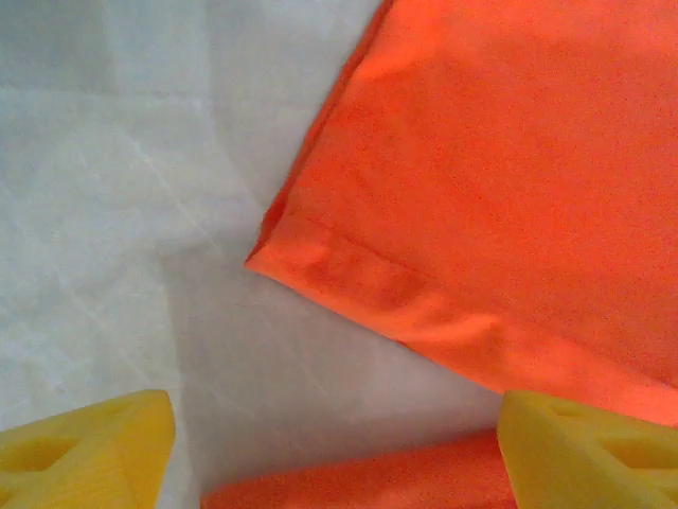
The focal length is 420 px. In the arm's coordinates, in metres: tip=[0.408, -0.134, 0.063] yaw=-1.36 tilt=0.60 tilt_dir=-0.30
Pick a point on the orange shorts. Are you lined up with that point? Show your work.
Orange shorts: at (477, 191)
Spot straight below the gripper: (294, 375)
Offset right in the image ≈ 0.066 m
Offset up in the image ≈ 0.063 m
Image right, in the arm's axes = (cos(yaw), sin(yaw)) = (cos(-1.36), sin(-1.36)) = (0.209, -0.978)
Image up, in the arm's axes = (-sin(yaw), cos(yaw)) = (0.978, 0.209)
Move = offset right · image right + offset up · image up = 0.066 · (0.209, -0.978) + 0.063 · (0.978, 0.209) = (0.075, -0.051) m
Goal = tip + move = (0.408, -0.134) + (0.075, -0.051) = (0.483, -0.185) m
Length of the move = √(0.075² + (-0.051)²) = 0.091 m
Lined up (within 0.02 m)? 0.091 ≥ 0.02, so no
